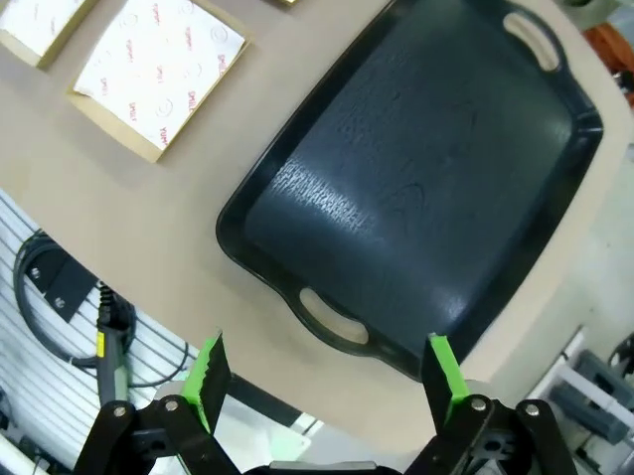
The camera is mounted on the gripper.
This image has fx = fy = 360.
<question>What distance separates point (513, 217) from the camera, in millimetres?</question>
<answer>354 mm</answer>
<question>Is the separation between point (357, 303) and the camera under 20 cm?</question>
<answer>nope</answer>
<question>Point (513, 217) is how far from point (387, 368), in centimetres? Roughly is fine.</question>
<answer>21 cm</answer>
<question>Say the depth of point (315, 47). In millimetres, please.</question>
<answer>307 mm</answer>
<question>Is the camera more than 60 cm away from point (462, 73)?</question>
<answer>nope</answer>
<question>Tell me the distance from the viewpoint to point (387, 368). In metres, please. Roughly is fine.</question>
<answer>0.37 m</answer>
